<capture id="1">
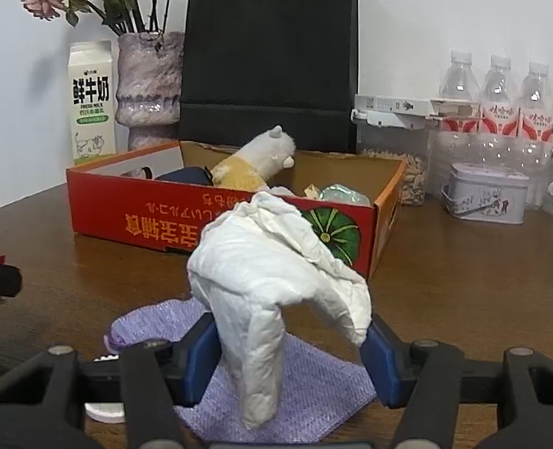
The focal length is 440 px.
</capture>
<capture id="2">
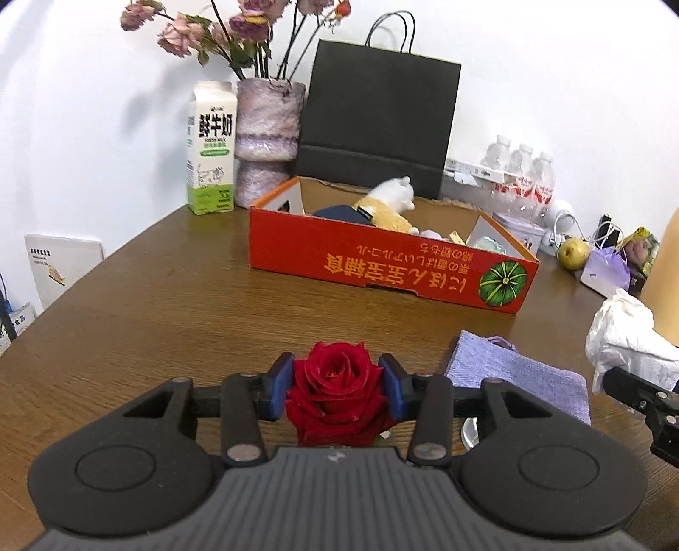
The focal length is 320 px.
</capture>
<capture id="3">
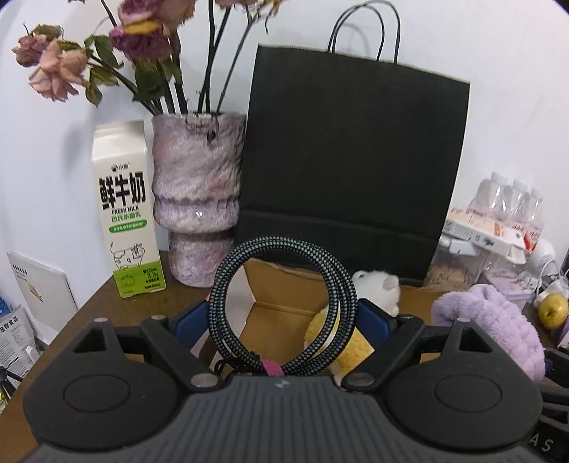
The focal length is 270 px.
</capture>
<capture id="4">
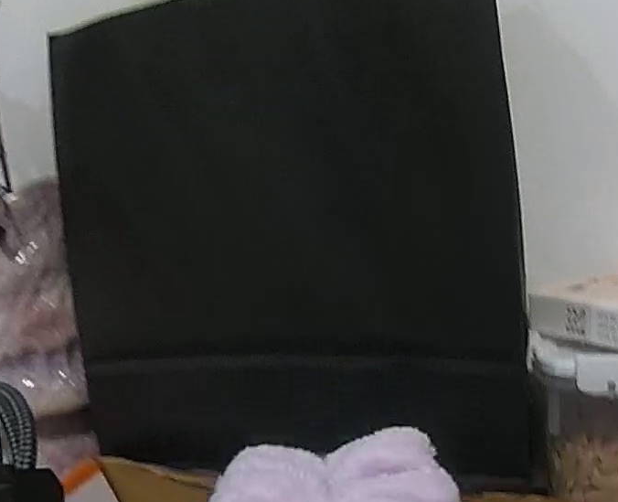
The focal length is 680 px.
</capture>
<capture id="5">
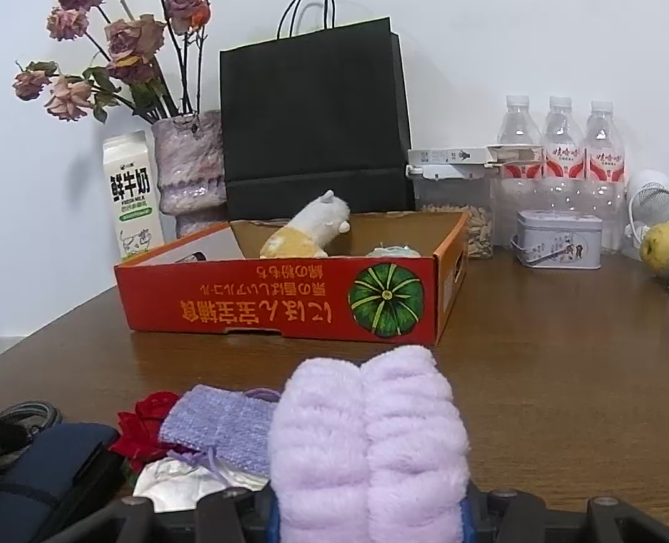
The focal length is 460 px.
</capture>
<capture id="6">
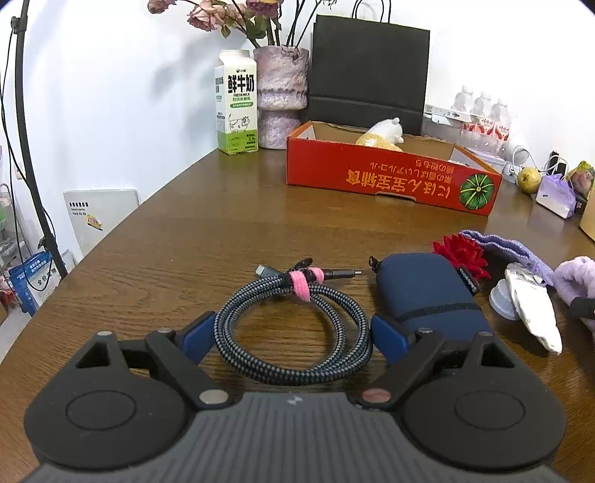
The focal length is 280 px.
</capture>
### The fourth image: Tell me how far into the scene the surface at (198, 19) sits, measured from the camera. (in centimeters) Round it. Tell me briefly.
Close to 34 centimeters.

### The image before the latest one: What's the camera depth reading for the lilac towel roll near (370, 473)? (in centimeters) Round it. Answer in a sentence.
It's 10 centimeters away.

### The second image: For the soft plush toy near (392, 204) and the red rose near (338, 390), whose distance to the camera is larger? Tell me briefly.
the soft plush toy

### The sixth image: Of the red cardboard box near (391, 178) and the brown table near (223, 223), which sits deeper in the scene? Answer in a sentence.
The red cardboard box is farther.

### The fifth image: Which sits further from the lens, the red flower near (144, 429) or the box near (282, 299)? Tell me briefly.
The box.

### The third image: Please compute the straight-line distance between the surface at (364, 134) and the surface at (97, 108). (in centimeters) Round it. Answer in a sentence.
I get 48 centimeters.

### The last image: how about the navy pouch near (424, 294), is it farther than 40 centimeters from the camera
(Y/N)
N

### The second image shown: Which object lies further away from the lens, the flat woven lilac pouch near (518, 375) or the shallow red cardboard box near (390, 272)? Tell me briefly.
The shallow red cardboard box, I'd say.

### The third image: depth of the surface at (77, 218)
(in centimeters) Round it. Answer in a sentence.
It's about 48 centimeters away.

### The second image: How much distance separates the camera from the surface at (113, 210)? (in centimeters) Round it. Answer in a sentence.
I'd say 66 centimeters.

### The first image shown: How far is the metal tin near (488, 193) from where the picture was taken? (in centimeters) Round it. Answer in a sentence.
That's 51 centimeters.

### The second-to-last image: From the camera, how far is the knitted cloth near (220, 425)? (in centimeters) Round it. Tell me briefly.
Depth: 19 centimeters.

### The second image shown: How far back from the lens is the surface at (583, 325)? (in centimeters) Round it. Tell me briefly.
Depth: 34 centimeters.

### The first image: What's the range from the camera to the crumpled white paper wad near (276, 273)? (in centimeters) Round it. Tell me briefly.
Approximately 12 centimeters.

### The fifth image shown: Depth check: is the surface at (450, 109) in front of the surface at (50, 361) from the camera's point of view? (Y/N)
N

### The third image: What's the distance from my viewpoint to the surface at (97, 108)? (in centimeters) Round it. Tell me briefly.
Estimated at 37 centimeters.

